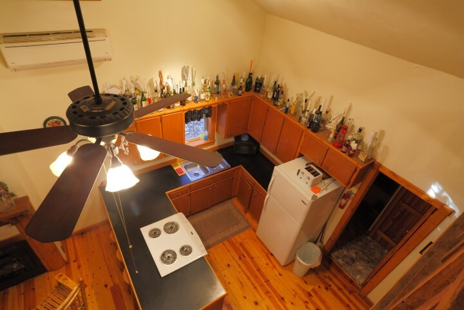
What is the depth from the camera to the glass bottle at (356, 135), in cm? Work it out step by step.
Opposite edges: (361, 127), (355, 142)
Physical span across the line of sight ≈ 17.0 cm
Span in pixels = √((361 − 355)² + (142 − 127)²) = 16 px
Focal length ≈ 250 px
Depth = focal length × physical span / span in pixels = 250 × 17.0 / 16 = 265.6 cm
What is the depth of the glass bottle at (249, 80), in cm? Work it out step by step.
Opposite edges: (249, 72), (248, 91)
Physical span across the line of sight ≈ 27.9 cm
Span in pixels = √((249 − 248)² + (91 − 72)²) = 19 px
Depth = focal length × physical span / span in pixels = 250 × 27.9 / 19 = 367.1 cm
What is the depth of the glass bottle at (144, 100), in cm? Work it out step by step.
Opposite edges: (142, 91), (144, 107)
Physical span across the line of sight ≈ 18.1 cm
Span in pixels = √((144 − 142)² + (107 − 91)²) = 16 px
Depth = focal length × physical span / span in pixels = 250 × 18.1 / 16 = 282.8 cm
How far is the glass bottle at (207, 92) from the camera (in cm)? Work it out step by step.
Opposite edges: (208, 84), (207, 101)
Physical span across the line of sight ≈ 21.5 cm
Span in pixels = √((208 − 207)² + (101 − 84)²) = 17 px
Depth = focal length × physical span / span in pixels = 250 × 21.5 / 17 = 316.2 cm
